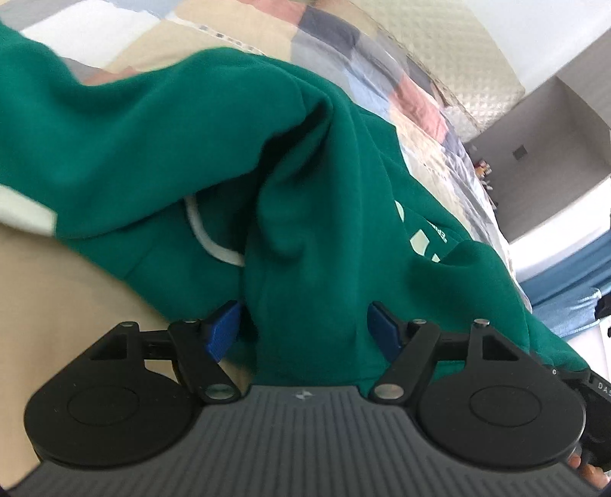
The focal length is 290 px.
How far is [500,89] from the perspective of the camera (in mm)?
996

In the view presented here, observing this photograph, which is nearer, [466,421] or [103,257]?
[466,421]

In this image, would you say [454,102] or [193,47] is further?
[454,102]

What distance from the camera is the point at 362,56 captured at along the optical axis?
2.206ft

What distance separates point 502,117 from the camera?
1.133 meters

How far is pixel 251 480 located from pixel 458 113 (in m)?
1.462

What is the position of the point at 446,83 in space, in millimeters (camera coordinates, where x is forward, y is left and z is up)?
(1014, -618, 694)

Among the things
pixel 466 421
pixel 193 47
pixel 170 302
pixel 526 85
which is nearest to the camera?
pixel 466 421

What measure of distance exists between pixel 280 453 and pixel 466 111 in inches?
58.03

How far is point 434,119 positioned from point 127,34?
0.865 m

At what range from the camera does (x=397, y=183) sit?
1.146 ft

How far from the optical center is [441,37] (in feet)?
2.792

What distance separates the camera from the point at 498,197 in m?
1.452

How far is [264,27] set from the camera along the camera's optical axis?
0.490 meters

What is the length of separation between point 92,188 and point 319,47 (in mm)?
670

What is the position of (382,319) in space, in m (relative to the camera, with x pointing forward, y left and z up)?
(0.121, -0.034, -0.035)

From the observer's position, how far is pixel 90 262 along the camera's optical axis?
0.459ft

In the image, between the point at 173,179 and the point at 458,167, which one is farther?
the point at 458,167

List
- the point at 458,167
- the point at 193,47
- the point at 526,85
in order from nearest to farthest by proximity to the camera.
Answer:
the point at 193,47 < the point at 458,167 < the point at 526,85

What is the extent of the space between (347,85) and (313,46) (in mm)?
133

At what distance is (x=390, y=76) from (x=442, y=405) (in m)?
0.863

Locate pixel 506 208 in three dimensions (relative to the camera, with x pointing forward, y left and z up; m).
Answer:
(1.388, -1.180, 0.193)

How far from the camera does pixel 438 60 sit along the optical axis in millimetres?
936
